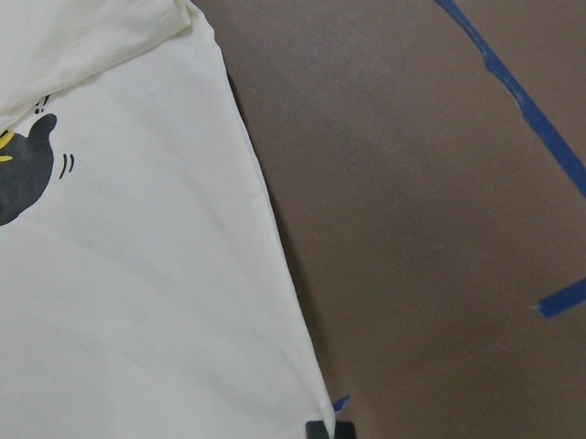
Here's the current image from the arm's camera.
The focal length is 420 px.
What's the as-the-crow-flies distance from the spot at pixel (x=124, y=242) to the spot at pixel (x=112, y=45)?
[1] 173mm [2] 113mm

[1] 173mm

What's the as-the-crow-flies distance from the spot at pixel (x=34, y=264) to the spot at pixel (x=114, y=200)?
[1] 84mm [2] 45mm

[1] 84mm

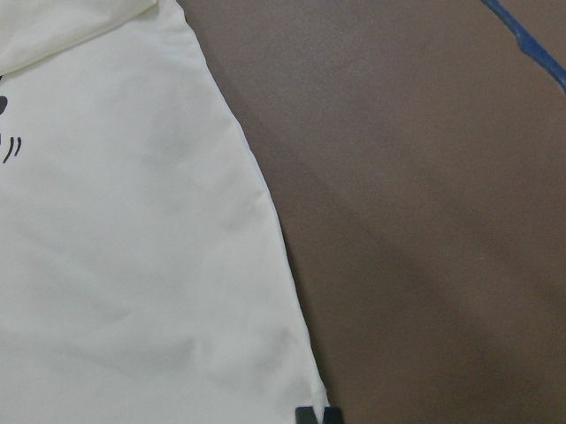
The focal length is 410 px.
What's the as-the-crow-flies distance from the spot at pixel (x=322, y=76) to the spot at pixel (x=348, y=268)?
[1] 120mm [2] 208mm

[1] 120mm

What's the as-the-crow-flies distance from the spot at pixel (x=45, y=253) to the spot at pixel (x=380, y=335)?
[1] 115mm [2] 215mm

[2] 215mm

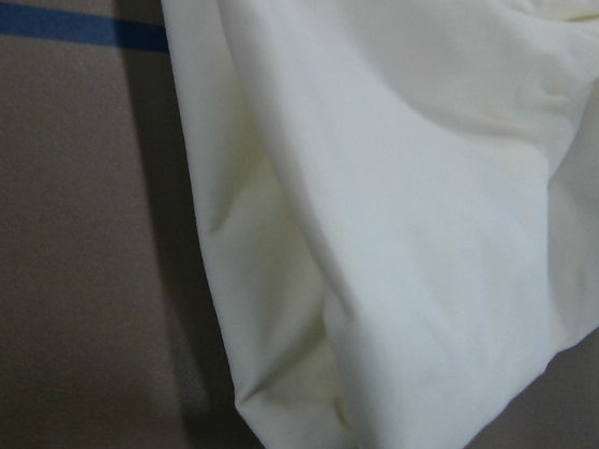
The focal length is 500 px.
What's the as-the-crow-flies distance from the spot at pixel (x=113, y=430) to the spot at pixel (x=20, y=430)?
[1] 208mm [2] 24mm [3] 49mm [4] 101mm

[2] 24mm

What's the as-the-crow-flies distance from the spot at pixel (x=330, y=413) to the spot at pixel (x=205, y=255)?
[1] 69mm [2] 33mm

[1] 69mm

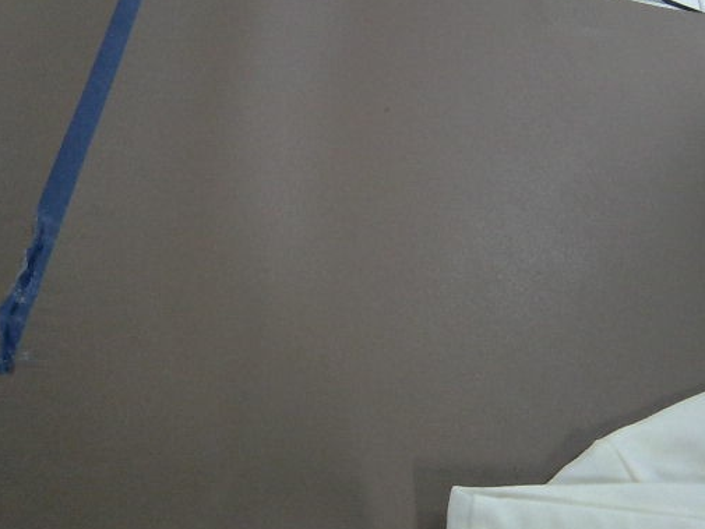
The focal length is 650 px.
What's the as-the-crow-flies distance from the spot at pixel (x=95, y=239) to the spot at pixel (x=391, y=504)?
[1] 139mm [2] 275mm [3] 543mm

[1] 139mm

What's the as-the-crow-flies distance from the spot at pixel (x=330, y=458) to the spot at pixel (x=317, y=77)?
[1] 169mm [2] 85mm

[1] 169mm

